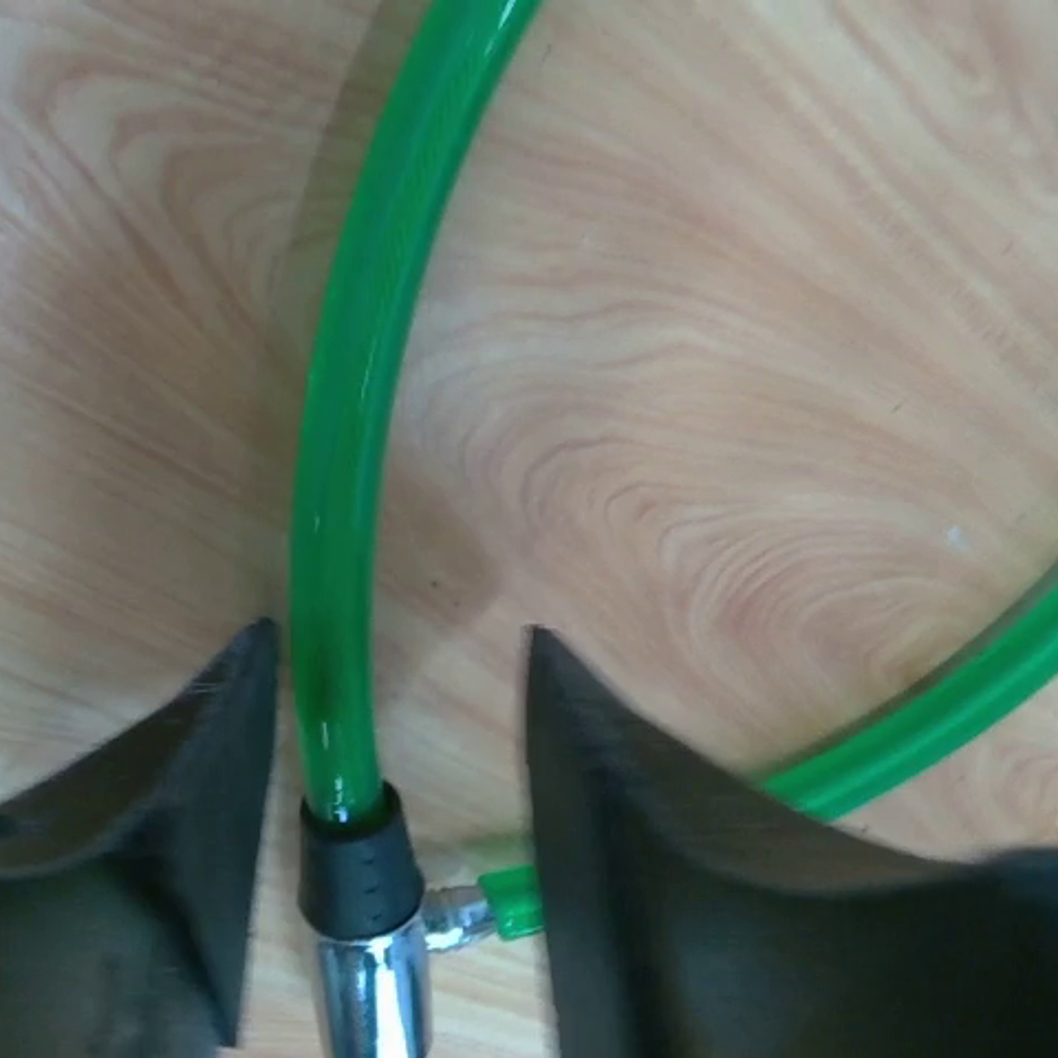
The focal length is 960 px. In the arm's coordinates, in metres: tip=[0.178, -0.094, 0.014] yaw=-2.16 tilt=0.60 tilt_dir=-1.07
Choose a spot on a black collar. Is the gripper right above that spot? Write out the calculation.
Black collar: at (358, 849)
Spot straight below the gripper: (383, 623)
Error right in the image ≈ -0.010 m
Error up in the image ≈ -0.031 m
Image right, in the arm's axes = (cos(yaw), sin(yaw)) = (cos(-2.16), sin(-2.16)) = (-0.556, -0.831)
Image up, in the arm's axes = (-sin(yaw), cos(yaw)) = (0.831, -0.556)
Move = error right × image right + error up × image up = -0.010 × (-0.556, -0.831) + (-0.031) × (0.831, -0.556) = (-0.020, 0.026) m
Goal = tip + move = (0.178, -0.094) + (-0.020, 0.026) = (0.158, -0.068) m
Length of the move = √((-0.020)² + 0.026²) = 0.033 m
Lined up (within 0.02 m)? 0.033 ≥ 0.02, so no
